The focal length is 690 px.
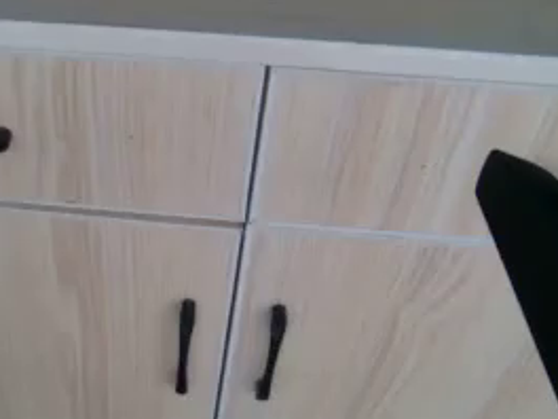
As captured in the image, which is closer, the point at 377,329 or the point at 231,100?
the point at 231,100

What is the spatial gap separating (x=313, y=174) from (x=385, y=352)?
0.740 ft

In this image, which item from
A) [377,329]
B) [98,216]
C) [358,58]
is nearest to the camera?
[358,58]

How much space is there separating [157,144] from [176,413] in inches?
14.37

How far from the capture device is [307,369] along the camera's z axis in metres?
0.643

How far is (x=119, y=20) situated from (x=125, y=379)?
1.258 ft

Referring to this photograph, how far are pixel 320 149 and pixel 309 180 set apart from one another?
0.027 meters

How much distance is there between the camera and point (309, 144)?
0.448m

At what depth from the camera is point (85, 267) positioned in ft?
1.746

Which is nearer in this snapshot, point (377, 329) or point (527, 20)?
point (527, 20)

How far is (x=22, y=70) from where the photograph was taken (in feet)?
1.303

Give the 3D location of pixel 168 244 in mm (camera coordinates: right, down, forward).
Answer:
(-83, 26, 512)

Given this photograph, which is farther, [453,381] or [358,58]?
[453,381]

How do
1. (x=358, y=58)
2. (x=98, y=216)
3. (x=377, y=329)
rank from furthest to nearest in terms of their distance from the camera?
(x=377, y=329)
(x=98, y=216)
(x=358, y=58)

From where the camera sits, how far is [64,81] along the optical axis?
404mm

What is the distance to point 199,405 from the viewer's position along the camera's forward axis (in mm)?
690

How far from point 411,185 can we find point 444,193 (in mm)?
25

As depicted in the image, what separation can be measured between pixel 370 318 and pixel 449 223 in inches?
4.69

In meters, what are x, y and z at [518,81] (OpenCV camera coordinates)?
(0.134, -0.073, 0.422)

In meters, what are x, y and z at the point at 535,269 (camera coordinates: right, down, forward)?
(0.037, 0.009, 0.110)

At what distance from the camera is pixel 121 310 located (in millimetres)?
574

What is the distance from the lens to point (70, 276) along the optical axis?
53.9cm

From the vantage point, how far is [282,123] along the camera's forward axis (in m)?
0.435
